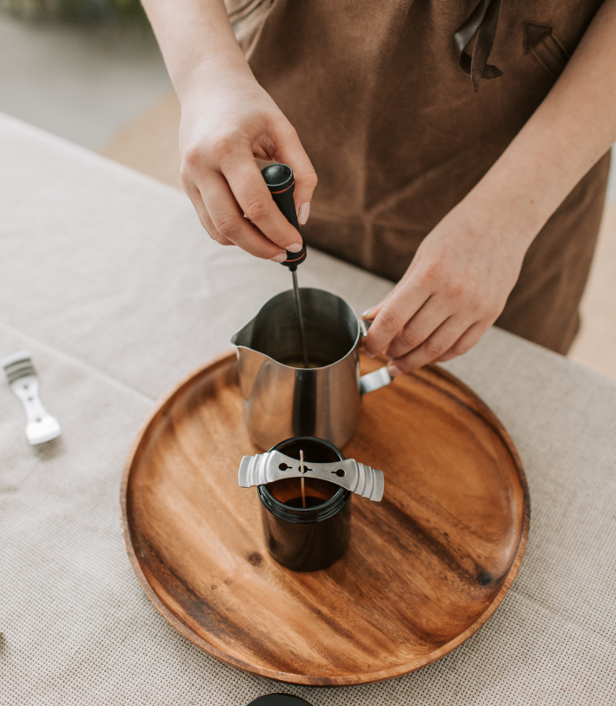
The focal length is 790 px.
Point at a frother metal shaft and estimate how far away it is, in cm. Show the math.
Position in the image: (300, 319)
Edge pixels: (293, 270), (307, 367)
Span in pixels = √((307 - 293)² + (367 - 270)²) = 98 px
Physical span ≈ 7.9 cm
Distance = focal length × physical span / span in pixels = 790 × 7.9 / 98 = 63.7 cm
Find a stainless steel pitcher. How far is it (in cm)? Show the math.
Position in the image: (297, 385)
Edge pixels: (297, 435), (311, 289)
Span in pixels = √((311 - 297)² + (435 - 289)²) = 147 px
Physical span ≈ 11.8 cm
Distance = focal length × physical span / span in pixels = 790 × 11.8 / 147 = 63.4 cm
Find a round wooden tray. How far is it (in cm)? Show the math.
Position in the image: (385, 561)
Edge pixels: (124, 537), (527, 530)
Span in pixels = √((527 - 124)² + (537 - 530)²) = 403 px
Physical span ≈ 32.3 cm
Distance = focal length × physical span / span in pixels = 790 × 32.3 / 403 = 63.3 cm
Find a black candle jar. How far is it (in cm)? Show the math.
Position in the image: (309, 522)
Edge pixels: (306, 437), (306, 570)
Span in pixels = 570 - 437 = 133 px
Physical span ≈ 10.0 cm
Distance = focal length × physical span / span in pixels = 790 × 10.0 / 133 = 59.4 cm
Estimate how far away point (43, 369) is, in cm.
76.4
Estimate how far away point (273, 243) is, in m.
0.591
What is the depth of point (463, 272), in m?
0.633
